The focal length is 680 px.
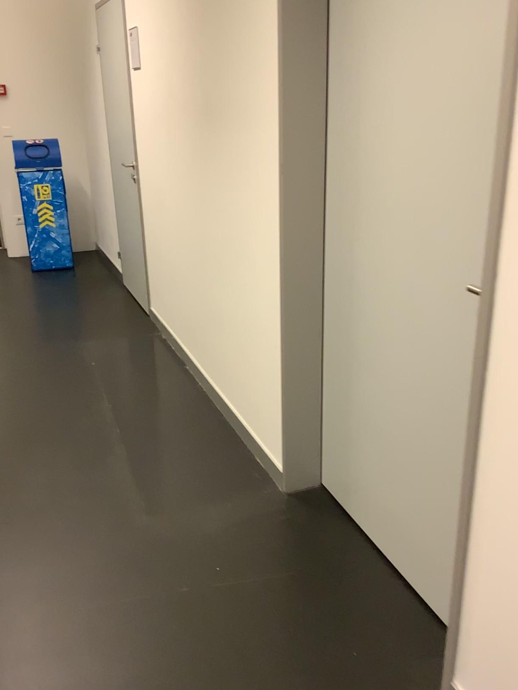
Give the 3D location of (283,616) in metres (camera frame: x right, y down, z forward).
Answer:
(0.07, 0.80, 1.99)

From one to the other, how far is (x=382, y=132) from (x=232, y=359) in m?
1.37

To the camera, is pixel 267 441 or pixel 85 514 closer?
pixel 85 514

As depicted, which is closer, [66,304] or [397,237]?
[397,237]

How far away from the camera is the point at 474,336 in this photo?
1551 millimetres

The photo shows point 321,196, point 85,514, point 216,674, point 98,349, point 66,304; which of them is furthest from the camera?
point 66,304

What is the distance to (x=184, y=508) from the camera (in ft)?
8.27

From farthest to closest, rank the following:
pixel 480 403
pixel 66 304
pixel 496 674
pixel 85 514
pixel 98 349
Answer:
pixel 66 304
pixel 98 349
pixel 85 514
pixel 496 674
pixel 480 403

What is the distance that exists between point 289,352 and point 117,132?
298 centimetres

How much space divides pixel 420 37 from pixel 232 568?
1.64m

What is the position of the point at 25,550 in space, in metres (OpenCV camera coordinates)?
(-0.79, 0.69, 2.28)

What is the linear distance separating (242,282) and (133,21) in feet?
6.47

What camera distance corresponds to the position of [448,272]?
65.9 inches

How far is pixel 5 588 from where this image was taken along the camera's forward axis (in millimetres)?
2103

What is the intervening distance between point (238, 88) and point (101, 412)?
1.66 metres

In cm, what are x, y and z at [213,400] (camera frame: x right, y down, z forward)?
(-23, 28, 342)

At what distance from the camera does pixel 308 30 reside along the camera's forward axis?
2.07 metres

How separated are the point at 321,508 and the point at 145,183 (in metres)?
2.49

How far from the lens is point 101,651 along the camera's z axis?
73.4 inches

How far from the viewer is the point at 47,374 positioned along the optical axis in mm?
3738

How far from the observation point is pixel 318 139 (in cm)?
217

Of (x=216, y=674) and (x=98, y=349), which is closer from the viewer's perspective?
(x=216, y=674)

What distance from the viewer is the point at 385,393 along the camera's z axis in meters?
2.06
